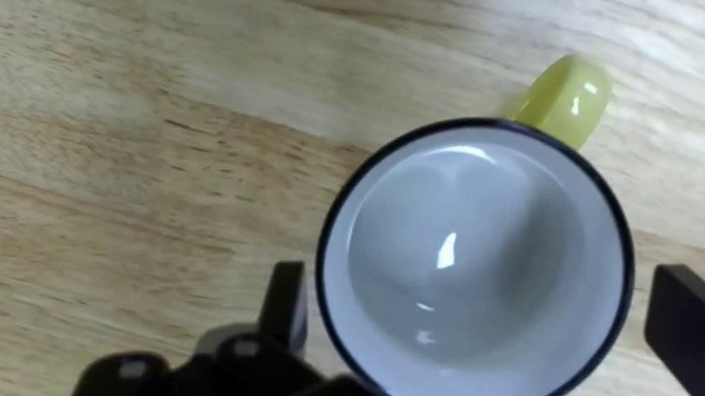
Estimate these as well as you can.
Please verify whether the lens is less than 0.41 metres from the mug at (470, 267). Reply YES or NO. -> YES
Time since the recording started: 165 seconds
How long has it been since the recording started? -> 165 seconds
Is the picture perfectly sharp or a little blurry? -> The picture is a little blurry.
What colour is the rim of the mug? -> The rim of the mug is black or very dark blue.
which is deeper pixel (374, 126) or pixel (573, 62) -> pixel (374, 126)
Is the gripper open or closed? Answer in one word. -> Open
Estimate how far from the lens pixel (54, 109) is. -> 0.284 metres
